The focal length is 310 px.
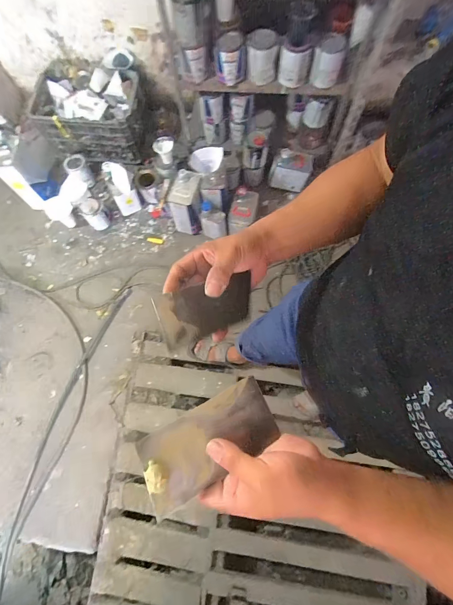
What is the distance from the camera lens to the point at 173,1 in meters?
1.01

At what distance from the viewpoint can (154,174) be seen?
1.55 m

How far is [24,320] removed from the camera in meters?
1.44

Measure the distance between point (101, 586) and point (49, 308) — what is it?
43.92 inches

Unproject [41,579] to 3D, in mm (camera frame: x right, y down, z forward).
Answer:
(-804, 1202, 1356)

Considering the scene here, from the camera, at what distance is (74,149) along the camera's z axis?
1.62m

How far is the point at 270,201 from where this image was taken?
157.6 cm

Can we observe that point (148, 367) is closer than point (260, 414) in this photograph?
No

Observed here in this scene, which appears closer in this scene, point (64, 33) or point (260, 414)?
point (260, 414)

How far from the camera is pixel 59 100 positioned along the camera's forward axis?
1.60 meters

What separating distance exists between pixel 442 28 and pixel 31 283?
1921 millimetres

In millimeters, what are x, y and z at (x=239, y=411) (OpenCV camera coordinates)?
(12, 107, 308)

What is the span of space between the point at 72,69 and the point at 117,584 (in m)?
2.30

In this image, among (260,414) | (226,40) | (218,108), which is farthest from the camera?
(218,108)

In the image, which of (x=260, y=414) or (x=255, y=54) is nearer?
(x=260, y=414)

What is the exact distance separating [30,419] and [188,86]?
1.54 meters

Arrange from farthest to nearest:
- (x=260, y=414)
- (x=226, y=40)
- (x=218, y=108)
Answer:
1. (x=218, y=108)
2. (x=226, y=40)
3. (x=260, y=414)

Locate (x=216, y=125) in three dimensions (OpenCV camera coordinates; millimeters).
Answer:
(-48, -833, 1470)

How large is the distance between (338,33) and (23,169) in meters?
1.42

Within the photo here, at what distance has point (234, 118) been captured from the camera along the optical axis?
1437 mm

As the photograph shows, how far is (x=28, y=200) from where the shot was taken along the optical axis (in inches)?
60.75

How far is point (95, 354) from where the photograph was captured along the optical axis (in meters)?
1.38

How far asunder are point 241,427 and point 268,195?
1435 millimetres
